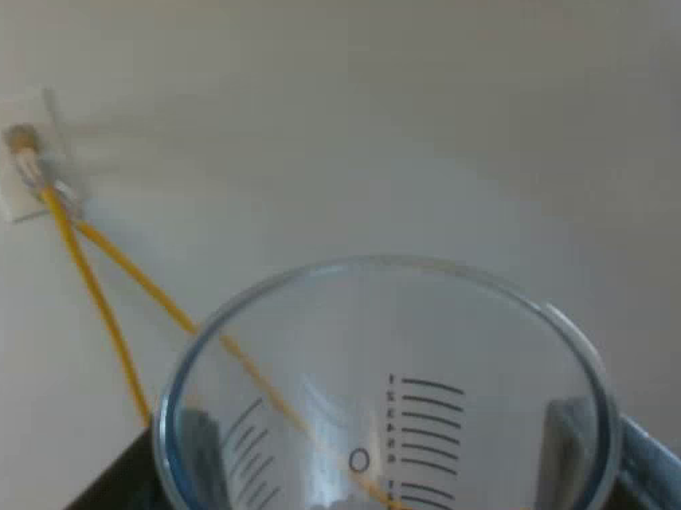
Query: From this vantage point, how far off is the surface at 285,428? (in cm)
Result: About 12.5 cm.
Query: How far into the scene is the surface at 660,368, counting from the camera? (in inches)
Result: Depth: 53.3 in.
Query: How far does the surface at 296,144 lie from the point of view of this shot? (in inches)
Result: Roughly 38.8 in from the viewpoint.
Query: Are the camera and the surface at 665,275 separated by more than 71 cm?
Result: yes
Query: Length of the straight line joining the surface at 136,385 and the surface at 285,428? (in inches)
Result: Just about 34.3 in.
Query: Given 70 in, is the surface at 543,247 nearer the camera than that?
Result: yes
